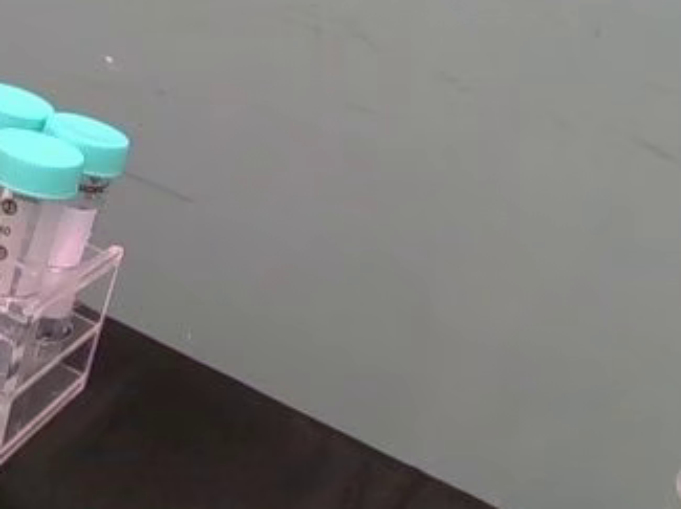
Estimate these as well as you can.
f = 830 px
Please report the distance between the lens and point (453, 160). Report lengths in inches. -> 25.6 in.
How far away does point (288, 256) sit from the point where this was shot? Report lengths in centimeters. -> 69.9 cm.
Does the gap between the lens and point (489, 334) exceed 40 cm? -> Yes.
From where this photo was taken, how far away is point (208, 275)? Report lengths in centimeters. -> 71.9 cm.
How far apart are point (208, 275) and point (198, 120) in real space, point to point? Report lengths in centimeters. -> 13.6 cm.
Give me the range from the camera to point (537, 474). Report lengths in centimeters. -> 71.8 cm.
